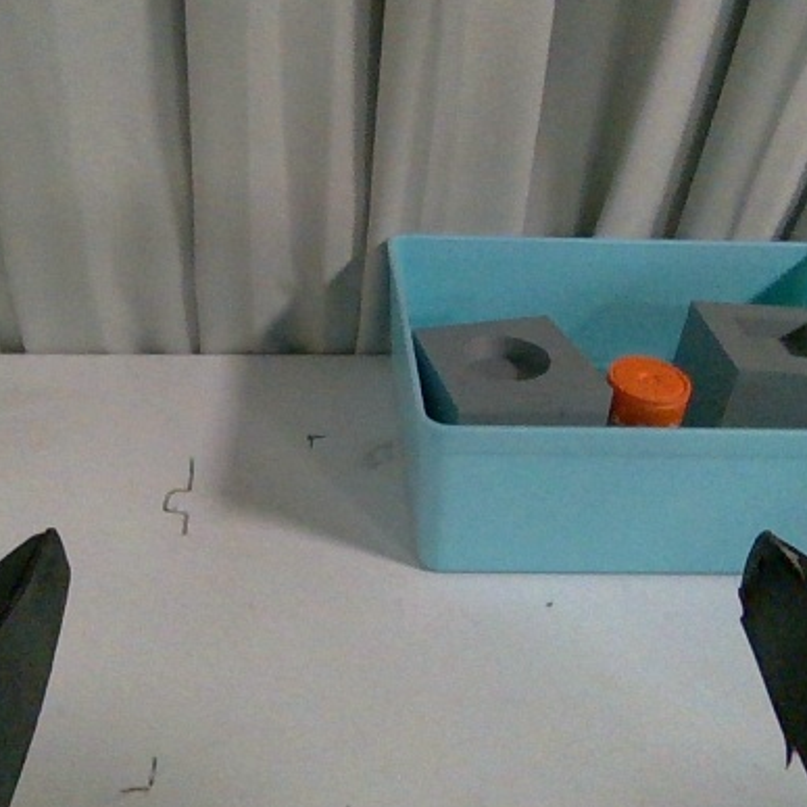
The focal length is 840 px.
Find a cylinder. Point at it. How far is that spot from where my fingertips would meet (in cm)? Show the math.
Where the fingertips would meet: pixel (385, 541), depth ≈ 10.2 cm
Cylinder: pixel (647, 388), depth ≈ 44.7 cm
Forward = object depth − fingertip depth = 44.7 − 10.2 = 34.5 cm
Right of the fingertips ≈ 17.2 cm
Down from the fingertips ≈ -0.9 cm
Straight-line distance = √(forward² + right² + down²) = √(34.5² + 17.2² + (-0.9)²) = 38.6 cm
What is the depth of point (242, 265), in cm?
59.9
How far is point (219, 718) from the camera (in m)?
0.377
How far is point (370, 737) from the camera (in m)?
0.369
